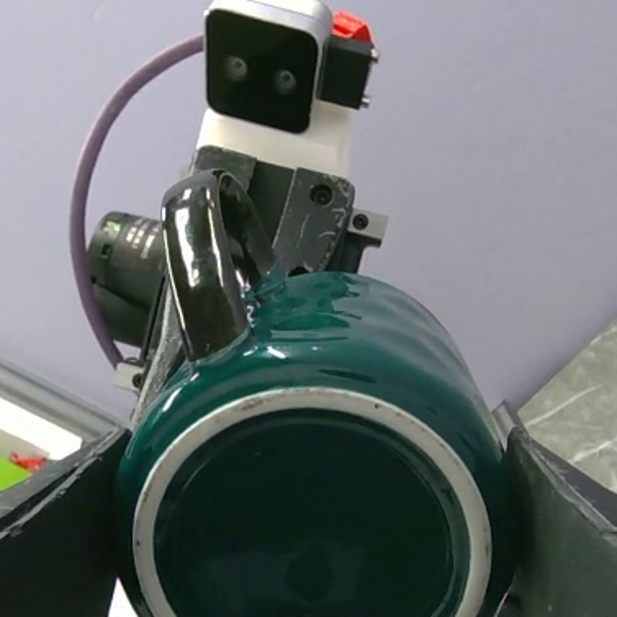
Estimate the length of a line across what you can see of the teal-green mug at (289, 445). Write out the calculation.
Real span ≈ 6.9 cm
Edges: (139, 421), (506, 482)
Span in the image = √((506 - 139)² + (482 - 421)²) = 372 px
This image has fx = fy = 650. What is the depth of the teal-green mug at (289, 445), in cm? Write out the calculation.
Distance from the camera = focal length · real span / span in the image = 650 · 6.9 / 372 = 12.1 cm
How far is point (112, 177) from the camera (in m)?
0.630
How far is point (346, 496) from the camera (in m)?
0.119
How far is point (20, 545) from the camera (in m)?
0.092
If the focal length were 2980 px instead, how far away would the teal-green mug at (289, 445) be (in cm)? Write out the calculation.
Distance from the camera = focal length · real span / span in the image = 2980 · 6.9 / 372 = 55.3 cm
